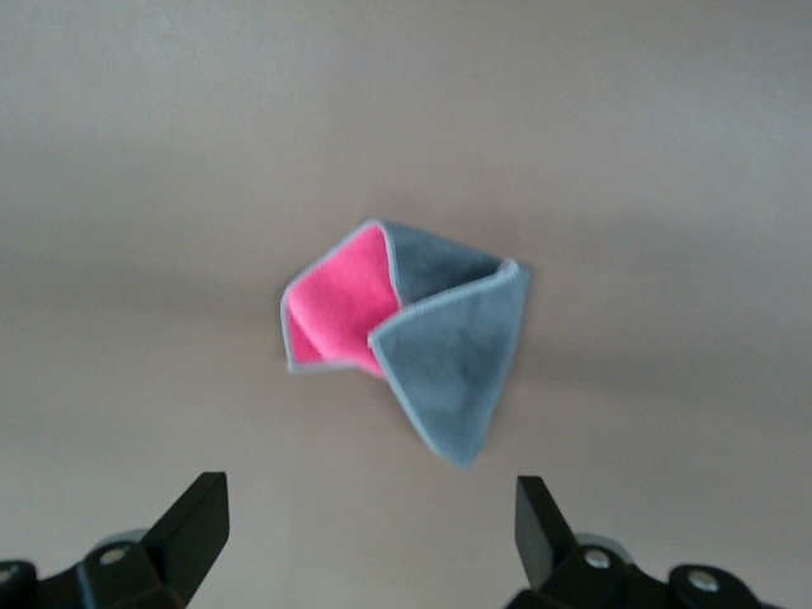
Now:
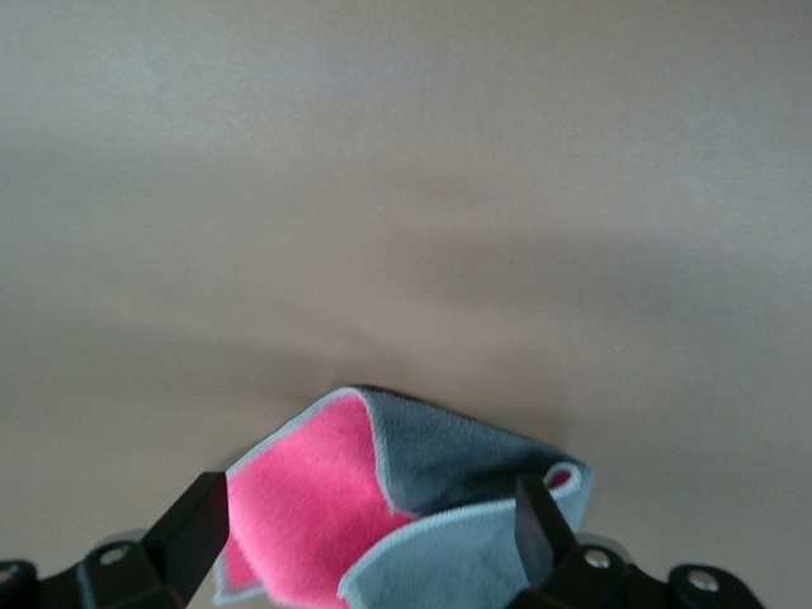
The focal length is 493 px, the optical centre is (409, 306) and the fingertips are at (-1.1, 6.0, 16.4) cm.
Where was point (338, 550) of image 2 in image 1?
[366, 328]
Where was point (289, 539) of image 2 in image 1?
[335, 322]
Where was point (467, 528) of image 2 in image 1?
[449, 310]
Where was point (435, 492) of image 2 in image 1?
[428, 287]
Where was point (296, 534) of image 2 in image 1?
[339, 319]
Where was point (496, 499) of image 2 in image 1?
[467, 284]
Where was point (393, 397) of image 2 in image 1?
[400, 227]
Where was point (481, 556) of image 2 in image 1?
[459, 331]
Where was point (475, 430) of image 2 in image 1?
[453, 247]
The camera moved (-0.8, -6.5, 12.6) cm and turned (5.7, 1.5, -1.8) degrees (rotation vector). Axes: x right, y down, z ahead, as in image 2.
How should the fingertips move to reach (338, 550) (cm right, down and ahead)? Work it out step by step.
In image 1: (366, 328)
Lens distortion: small
Without the rotation = (366, 328) rotated by (-5.7, -1.5, 1.8) degrees = (351, 376)
Shift in y = 376 - 550 = -174 px
Pixels from centre = 376 - 306 = 70 px
Depth = (focal length * move down - pixels from centre * move ahead) / shift = (493 * (-6.5) - 70 * 12.6) / (-174) = (-3204.5 - 882) / (-174) = -4086.5 / (-174) = 23.5 cm
Right of the camera = (x - centre x) * depth / focal length = (338 - 409) * 23.5 / 493 = -3.4 cm
Down from the camera = (y - centre y) * depth / focal length = (550 - 306) * 23.5 / 493 = 11.6 cm
From the fingertips = (right, down, depth) - fingertips = (-3.4, 11.6, 23.5) - (-1.1, 6.0, 16.4) = (-2.3, 5.6, 7.1) cm
Would closing now pinch that exact spot? no
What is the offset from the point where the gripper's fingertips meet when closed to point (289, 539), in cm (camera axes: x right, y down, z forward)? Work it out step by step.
In image 1: (335, 322)
Lens distortion: small
Without the rotation = (335, 322) rotated by (-5.7, -1.5, 1.8) degrees = (320, 369)
Shift in y = 369 - 539 = -170 px
Pixels from centre = 369 - 306 = 63 px
Depth = (focal length * move down - pixels from centre * move ahead) / shift = (493 * (-6.5) - 63 * 12.6) / (-170) = (-3204.5 - 793.8) / (-170) = -3998.3 / (-170) = 23.5 cm
Right of the camera = (x - centre x) * depth / focal length = (289 - 409) * 23.5 / 493 = -5.7 cm
Down from the camera = (y - centre y) * depth / focal length = (539 - 306) * 23.5 / 493 = 11.1 cm
From the fingertips = (right, down, depth) - fingertips = (-5.7, 11.1, 23.5) - (-1.1, 6.0, 16.4) = (-4.6, 5.1, 7.1) cm
Would closing now pinch that exact spot? no
